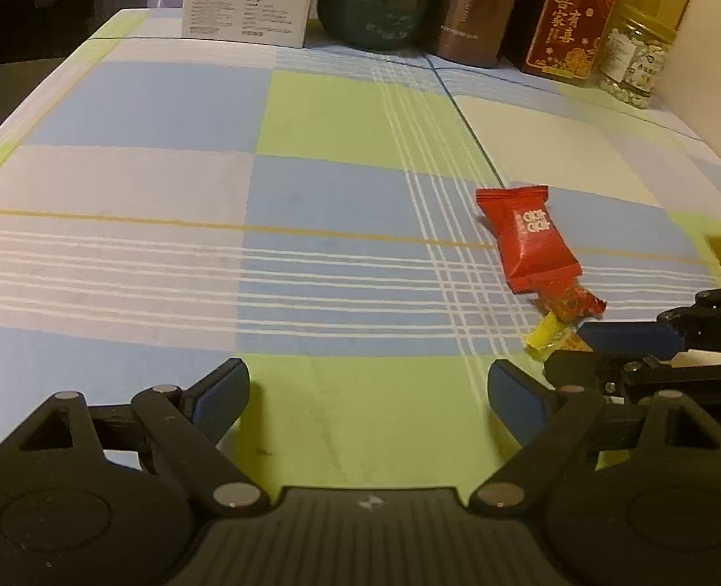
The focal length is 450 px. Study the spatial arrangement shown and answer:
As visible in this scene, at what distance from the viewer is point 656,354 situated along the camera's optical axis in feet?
0.576

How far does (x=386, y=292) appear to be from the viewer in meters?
0.218

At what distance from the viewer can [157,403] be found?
9.1 centimetres

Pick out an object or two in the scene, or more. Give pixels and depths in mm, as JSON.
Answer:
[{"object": "smaller red wrapped candy", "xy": [569, 302], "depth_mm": 212}, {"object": "red snack packet", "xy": [526, 235], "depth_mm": 239}, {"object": "plastic jar", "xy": [633, 58], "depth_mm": 486}]

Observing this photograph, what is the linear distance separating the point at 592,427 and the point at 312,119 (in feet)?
0.971

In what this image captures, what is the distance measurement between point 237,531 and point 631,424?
0.082 meters

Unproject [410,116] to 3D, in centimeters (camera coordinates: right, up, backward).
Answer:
(4.2, 14.7, -35.6)

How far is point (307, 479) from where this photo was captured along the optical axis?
0.151m

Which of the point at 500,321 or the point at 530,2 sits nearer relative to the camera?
the point at 500,321

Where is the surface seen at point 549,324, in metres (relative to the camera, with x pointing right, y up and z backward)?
(0.094, -0.017, -0.212)

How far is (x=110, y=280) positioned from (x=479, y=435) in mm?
177

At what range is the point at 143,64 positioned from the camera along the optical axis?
13.32 inches

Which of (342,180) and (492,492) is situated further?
(342,180)

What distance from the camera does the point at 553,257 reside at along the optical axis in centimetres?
23.3

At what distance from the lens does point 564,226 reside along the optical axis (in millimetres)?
289

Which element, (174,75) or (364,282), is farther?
(174,75)

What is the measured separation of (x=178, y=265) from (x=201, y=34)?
32.3 centimetres

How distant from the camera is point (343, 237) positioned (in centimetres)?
23.8
